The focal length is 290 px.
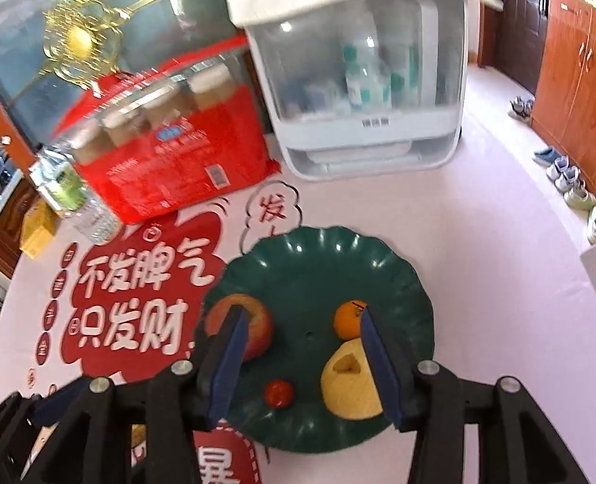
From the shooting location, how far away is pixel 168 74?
0.29 meters

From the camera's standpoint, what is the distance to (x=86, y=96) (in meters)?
0.29

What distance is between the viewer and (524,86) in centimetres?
167.9

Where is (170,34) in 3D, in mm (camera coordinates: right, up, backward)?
(-224, 357, -368)

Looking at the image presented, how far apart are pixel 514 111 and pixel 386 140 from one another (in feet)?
6.61

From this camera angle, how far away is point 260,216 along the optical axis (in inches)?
15.77

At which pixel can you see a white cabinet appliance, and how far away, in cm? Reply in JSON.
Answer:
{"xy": [363, 85], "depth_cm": 29.6}

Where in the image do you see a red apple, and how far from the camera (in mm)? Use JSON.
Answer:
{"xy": [258, 322], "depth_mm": 255}

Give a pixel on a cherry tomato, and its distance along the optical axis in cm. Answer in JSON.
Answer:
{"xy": [278, 393], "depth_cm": 23.5}

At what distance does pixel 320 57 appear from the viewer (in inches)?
10.82

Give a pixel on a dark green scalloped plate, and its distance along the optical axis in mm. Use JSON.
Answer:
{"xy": [312, 261], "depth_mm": 326}

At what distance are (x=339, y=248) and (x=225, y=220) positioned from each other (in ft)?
0.59

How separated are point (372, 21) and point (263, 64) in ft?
0.42

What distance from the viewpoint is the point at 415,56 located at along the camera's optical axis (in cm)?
26.0

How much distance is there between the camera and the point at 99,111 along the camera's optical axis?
0.977 ft

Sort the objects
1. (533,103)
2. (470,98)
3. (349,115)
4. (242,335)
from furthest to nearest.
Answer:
(470,98), (533,103), (349,115), (242,335)

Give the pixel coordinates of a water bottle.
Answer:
(65, 190)

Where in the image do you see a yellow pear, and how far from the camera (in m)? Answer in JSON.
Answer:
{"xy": [347, 389], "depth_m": 0.199}

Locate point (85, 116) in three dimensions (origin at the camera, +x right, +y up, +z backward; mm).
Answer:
(-298, 172, -294)

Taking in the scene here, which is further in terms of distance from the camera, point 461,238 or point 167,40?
point 167,40

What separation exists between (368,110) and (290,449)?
359 mm

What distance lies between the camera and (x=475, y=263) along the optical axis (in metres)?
0.29

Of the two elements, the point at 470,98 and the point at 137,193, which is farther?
the point at 470,98
